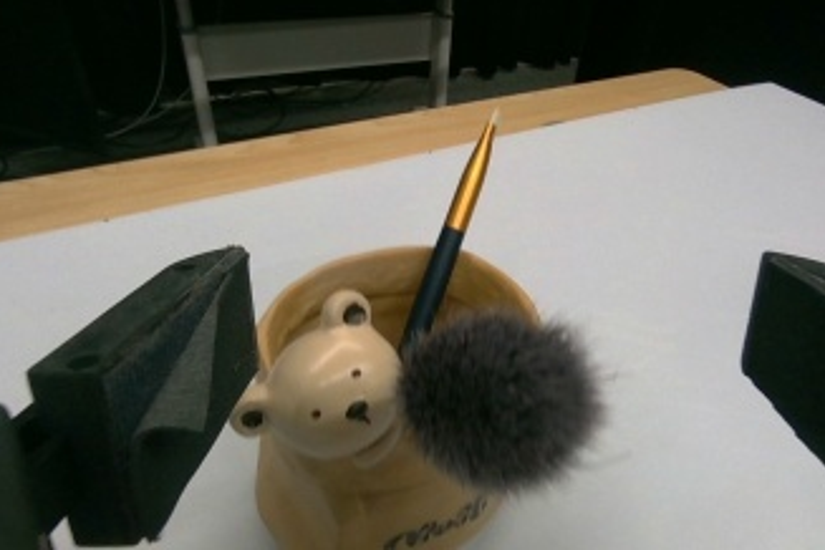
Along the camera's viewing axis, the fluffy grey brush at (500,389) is 2.6 in out.
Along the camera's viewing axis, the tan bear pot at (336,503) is 5.2 in out.
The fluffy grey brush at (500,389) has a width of 1.0 in.
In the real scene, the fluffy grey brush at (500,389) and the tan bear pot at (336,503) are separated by 3.4 in, point to point.
